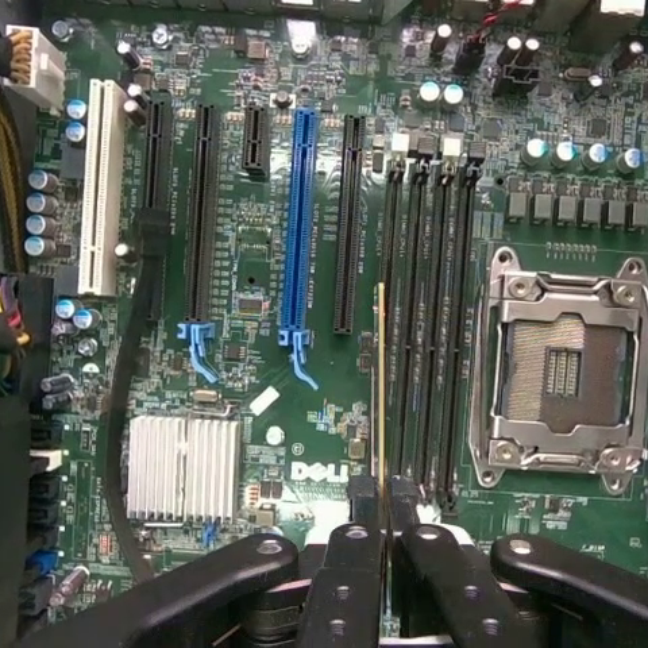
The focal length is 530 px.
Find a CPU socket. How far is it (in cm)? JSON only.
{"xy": [564, 365], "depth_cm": 22.8}
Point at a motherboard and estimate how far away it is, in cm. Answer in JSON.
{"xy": [249, 270], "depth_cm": 22.8}
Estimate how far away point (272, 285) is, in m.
0.229
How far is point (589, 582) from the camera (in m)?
0.089
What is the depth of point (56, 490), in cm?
22.8
